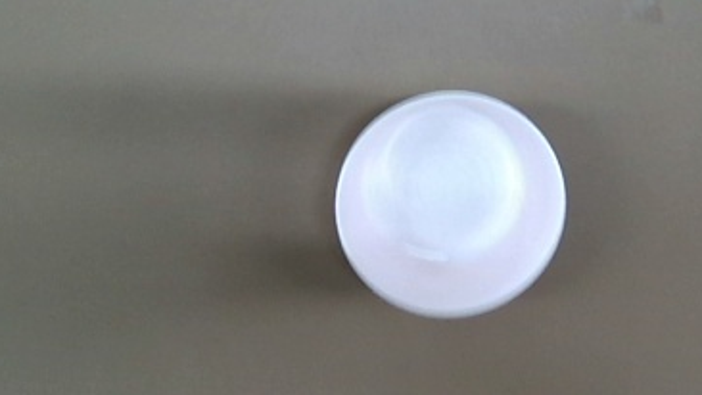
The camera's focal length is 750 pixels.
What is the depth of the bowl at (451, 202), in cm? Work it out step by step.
True size: about 12.8 cm
Opposite edges: (334, 204), (566, 204)
Size in the image = 566 - 334 = 232 px
Depth = focal length * true size / size in the image = 750 * 12.8 / 232 = 41.4 cm
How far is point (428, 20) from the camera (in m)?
0.41
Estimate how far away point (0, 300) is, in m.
0.42
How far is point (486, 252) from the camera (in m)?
0.43
